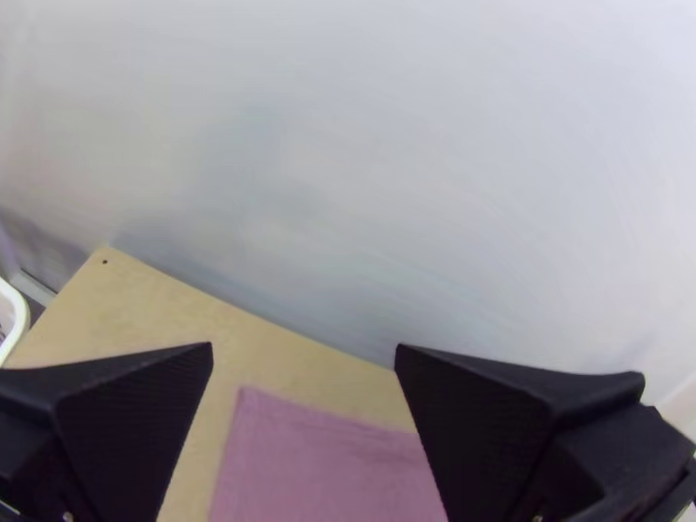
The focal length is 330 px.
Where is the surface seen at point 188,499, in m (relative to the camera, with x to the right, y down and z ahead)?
(-0.139, 0.222, 0.223)

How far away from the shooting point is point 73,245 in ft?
1.482

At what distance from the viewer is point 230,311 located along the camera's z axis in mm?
392

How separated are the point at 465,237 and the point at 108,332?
16.94 inches

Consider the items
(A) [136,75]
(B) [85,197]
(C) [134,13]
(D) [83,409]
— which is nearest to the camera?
(D) [83,409]

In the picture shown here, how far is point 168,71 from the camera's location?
27.5cm

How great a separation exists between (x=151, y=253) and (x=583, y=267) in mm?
643

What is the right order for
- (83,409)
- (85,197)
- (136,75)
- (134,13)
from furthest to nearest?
1. (85,197)
2. (136,75)
3. (134,13)
4. (83,409)

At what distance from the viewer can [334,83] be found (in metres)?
0.287

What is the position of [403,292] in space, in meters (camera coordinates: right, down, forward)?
(0.077, 0.043, 0.457)

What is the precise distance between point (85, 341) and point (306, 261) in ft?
0.963

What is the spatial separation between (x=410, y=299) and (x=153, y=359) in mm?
420

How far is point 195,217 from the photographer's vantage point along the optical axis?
40.0 cm

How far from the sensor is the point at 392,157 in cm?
33.5

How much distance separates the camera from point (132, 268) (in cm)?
36.2

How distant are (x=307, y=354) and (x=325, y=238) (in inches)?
5.73

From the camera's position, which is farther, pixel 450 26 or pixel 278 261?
pixel 278 261

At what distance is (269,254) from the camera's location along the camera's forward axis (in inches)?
17.10

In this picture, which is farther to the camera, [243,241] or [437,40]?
[243,241]

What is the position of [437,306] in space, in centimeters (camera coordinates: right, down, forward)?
(13.0, 6.5, 46.8)

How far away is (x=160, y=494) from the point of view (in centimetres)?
6.0

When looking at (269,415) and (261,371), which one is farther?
(261,371)

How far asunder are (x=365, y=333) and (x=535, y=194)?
0.322 m
